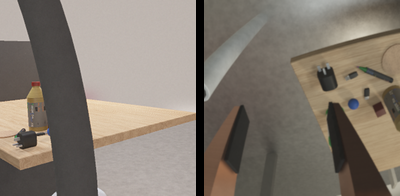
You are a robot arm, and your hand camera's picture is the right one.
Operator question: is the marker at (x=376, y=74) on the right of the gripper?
Yes
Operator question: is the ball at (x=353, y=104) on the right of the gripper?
Yes
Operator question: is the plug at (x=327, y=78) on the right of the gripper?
Yes
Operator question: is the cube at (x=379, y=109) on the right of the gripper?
Yes
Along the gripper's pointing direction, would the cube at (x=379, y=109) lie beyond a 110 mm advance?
Yes
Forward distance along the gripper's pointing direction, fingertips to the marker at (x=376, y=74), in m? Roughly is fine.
About 0.24 m
